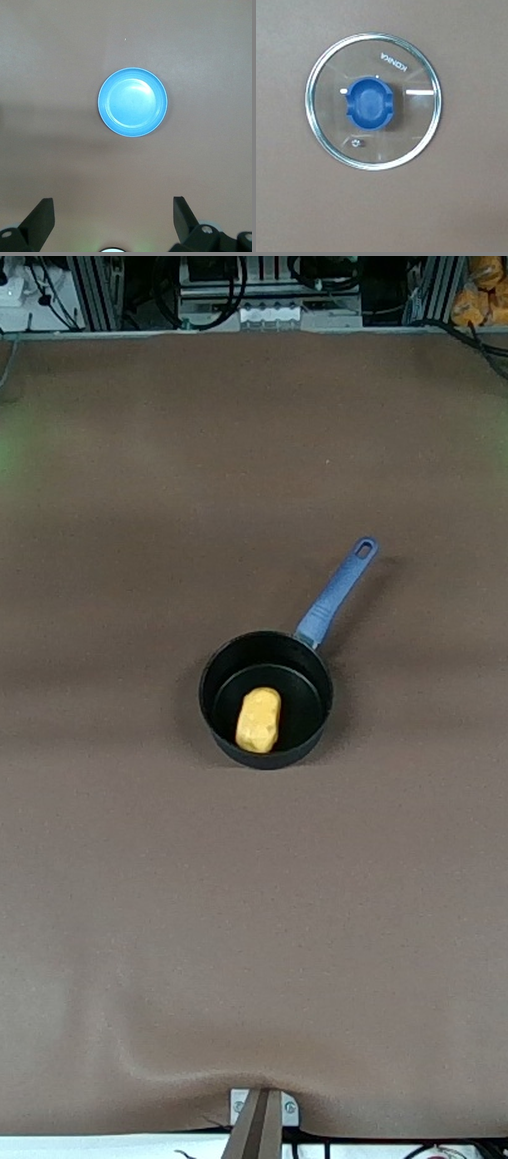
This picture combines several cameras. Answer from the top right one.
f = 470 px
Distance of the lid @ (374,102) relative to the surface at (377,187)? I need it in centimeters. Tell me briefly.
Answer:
Measured in 3D, the distance from the surface at (377,187) to the lid @ (374,102) is 12.7 centimeters.
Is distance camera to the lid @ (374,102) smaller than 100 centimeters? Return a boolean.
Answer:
true
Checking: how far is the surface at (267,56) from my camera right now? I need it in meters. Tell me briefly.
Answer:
Seen from the camera, the surface at (267,56) lies at a depth of 0.616 meters.
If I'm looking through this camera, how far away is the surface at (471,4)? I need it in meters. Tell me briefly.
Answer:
The surface at (471,4) has a depth from the camera of 0.590 meters.
